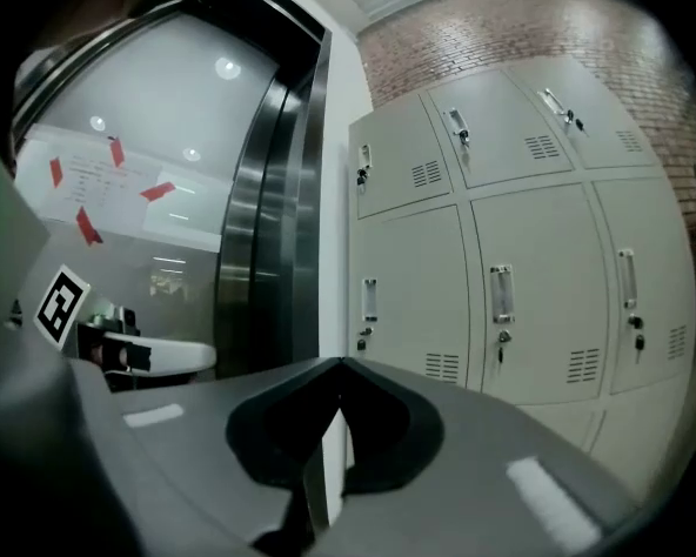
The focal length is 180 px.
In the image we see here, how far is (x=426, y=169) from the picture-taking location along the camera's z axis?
378 mm

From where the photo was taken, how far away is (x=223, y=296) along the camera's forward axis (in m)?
0.417

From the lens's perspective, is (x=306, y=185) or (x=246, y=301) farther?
(x=246, y=301)

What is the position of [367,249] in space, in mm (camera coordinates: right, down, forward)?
(51, -76, 462)

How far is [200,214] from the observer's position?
0.383 meters

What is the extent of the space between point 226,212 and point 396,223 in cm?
47.9

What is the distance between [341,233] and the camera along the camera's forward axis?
54.6 cm

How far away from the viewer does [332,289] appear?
0.486m

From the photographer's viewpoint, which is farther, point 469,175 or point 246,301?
point 246,301

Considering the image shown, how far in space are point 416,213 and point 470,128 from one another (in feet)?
0.897

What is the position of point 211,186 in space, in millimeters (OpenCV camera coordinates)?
(-400, -265, 401)

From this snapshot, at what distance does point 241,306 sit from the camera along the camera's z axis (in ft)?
1.475

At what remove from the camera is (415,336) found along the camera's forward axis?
0.364m

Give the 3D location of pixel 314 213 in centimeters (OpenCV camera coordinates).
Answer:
(-8.3, -16.1, 41.7)

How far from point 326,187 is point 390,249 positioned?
298 millimetres

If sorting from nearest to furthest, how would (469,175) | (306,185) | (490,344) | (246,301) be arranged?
(490,344) < (469,175) < (306,185) < (246,301)

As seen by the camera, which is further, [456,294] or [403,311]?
[403,311]

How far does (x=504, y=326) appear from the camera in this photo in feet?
0.853

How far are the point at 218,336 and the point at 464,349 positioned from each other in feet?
1.890

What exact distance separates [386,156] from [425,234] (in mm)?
278

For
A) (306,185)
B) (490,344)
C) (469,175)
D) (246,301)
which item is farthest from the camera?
(246,301)

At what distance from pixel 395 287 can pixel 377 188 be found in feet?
0.919

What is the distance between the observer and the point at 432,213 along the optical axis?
0.365 m
